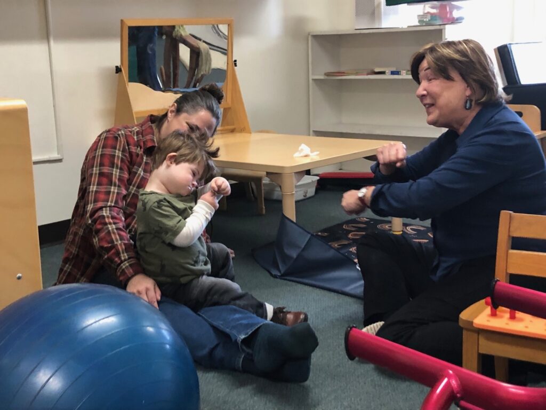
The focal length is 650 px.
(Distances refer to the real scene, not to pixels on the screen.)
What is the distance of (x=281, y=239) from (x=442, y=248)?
35.0 inches

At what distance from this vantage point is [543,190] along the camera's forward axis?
1709 millimetres

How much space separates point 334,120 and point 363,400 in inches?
133

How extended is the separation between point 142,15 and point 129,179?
1.81 metres

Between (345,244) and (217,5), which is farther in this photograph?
(217,5)

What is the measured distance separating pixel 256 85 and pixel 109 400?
3283mm

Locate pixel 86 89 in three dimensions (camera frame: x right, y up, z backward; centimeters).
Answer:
(-95, 59, -331)

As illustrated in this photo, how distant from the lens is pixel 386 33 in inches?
176

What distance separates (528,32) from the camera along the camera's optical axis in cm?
443

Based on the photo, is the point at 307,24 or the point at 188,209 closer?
the point at 188,209

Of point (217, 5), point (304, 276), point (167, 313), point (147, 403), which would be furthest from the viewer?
point (217, 5)

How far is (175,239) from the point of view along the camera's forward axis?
5.70 feet

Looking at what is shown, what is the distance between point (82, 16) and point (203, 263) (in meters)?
1.91

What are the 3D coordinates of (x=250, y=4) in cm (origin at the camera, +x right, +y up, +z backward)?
(-14, 126, -407)

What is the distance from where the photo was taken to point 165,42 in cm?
339

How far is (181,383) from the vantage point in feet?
4.07

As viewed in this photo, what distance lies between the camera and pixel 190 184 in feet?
5.90

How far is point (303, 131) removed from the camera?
4.63 meters

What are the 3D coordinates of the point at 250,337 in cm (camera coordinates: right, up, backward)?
(-6, -36, -174)

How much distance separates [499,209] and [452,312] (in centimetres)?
30

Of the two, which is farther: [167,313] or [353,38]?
[353,38]

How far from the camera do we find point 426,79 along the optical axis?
1.83 meters

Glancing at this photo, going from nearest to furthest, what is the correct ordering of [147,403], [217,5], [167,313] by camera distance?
[147,403] → [167,313] → [217,5]
